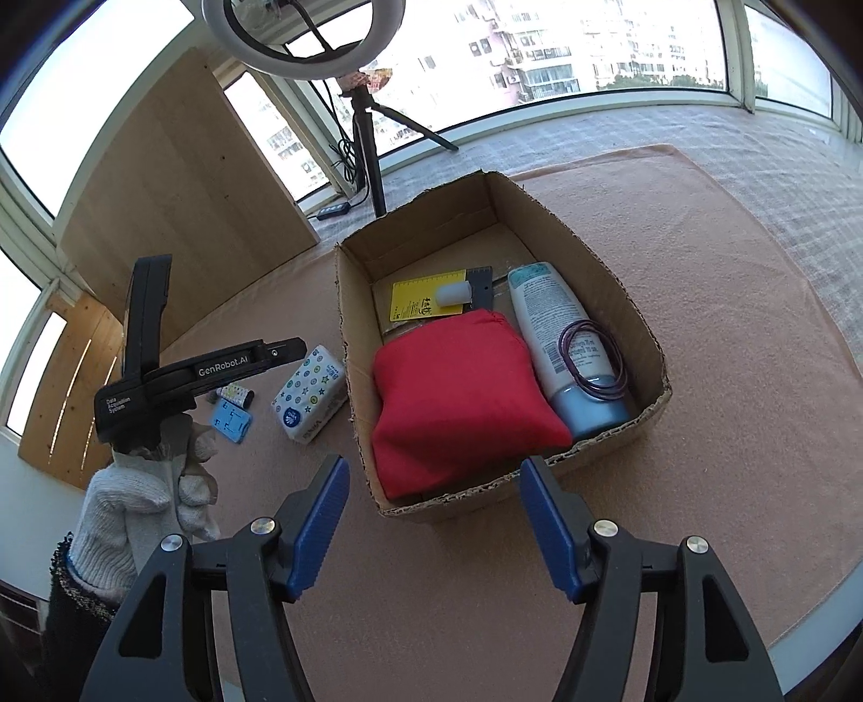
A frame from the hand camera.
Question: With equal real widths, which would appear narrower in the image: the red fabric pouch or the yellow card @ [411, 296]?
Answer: the yellow card

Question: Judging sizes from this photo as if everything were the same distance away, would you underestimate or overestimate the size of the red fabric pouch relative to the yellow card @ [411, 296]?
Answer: overestimate

